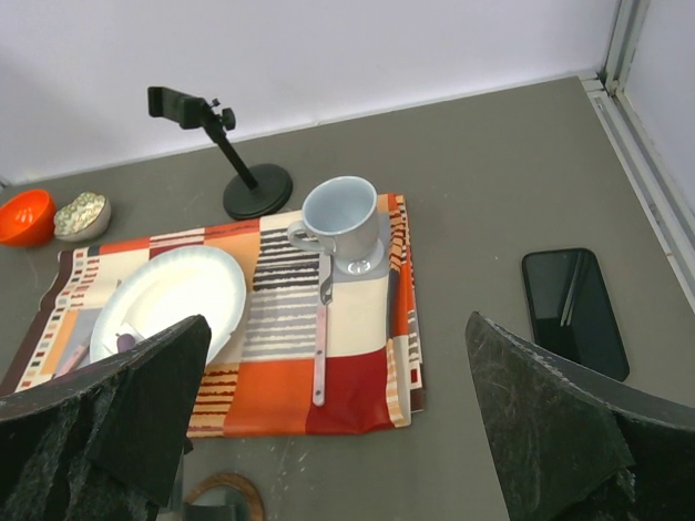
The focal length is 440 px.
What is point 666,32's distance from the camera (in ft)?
1.766

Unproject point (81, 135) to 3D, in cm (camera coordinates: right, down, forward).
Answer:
(-50.8, -23.8, 82.4)

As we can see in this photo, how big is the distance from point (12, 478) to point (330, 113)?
75.9 cm

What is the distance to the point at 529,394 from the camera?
99 millimetres

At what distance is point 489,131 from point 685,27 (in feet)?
0.793

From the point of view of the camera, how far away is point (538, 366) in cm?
9.7

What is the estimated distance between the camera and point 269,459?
434 mm

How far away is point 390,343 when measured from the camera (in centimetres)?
44.4

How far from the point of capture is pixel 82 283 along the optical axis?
2.160 feet

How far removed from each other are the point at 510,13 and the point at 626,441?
0.702 meters

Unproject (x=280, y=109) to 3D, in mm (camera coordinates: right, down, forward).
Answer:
(-116, -265, 760)

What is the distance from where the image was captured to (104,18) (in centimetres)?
65.1

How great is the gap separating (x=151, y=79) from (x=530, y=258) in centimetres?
66.1

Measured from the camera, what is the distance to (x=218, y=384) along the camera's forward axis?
1.630 ft

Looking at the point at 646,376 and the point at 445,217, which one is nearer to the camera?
the point at 646,376

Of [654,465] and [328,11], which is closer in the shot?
[654,465]

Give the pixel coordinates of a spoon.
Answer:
[322, 344]

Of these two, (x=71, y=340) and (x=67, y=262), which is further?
(x=67, y=262)
